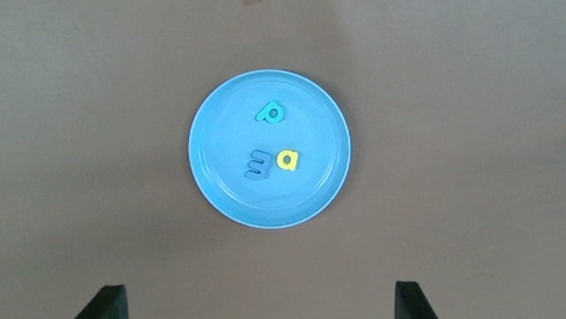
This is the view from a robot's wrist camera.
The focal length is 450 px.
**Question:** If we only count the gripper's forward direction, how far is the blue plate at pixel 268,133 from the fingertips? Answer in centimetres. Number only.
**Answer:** 40.5

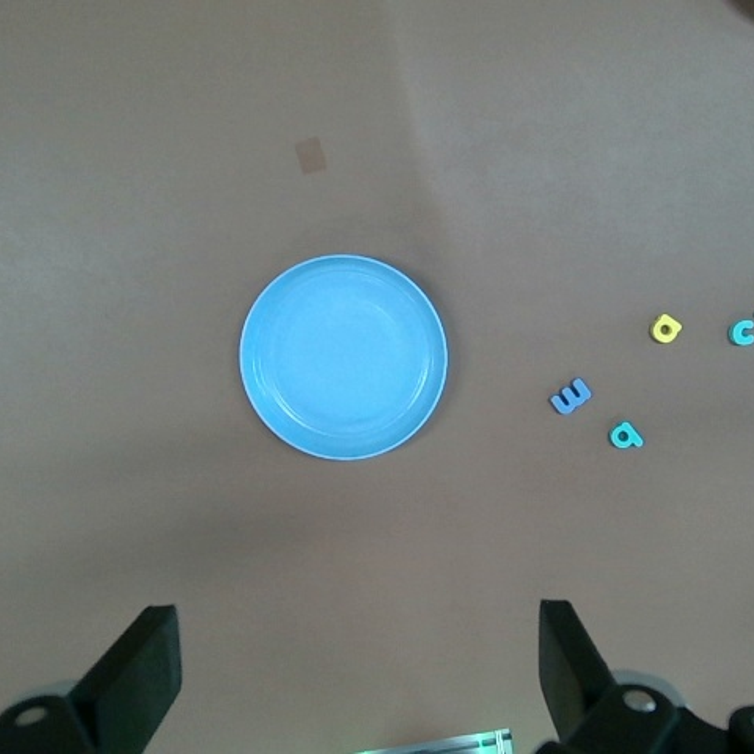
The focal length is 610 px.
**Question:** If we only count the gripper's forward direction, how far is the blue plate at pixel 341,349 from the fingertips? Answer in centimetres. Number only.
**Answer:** 43.9

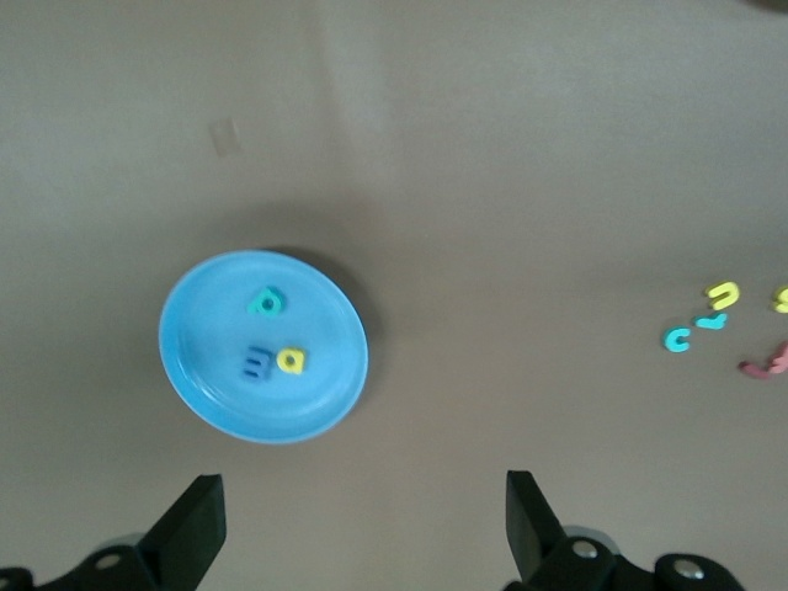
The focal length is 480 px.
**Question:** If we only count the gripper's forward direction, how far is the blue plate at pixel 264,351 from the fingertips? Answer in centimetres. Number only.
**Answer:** 30.2

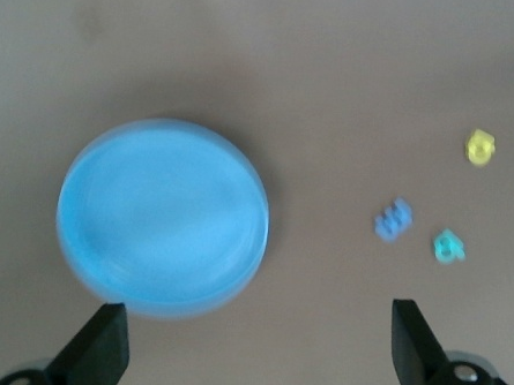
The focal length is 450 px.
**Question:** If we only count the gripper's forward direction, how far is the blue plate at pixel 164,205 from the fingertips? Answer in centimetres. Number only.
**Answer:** 27.3

